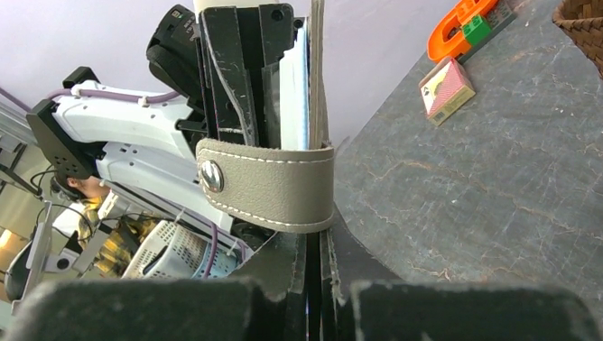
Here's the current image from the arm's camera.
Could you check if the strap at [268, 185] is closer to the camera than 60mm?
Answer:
No.
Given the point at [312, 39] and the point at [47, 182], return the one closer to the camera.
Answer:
The point at [312, 39].
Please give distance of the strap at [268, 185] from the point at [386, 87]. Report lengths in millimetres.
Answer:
744mm.
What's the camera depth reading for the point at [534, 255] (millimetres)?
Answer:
290mm.
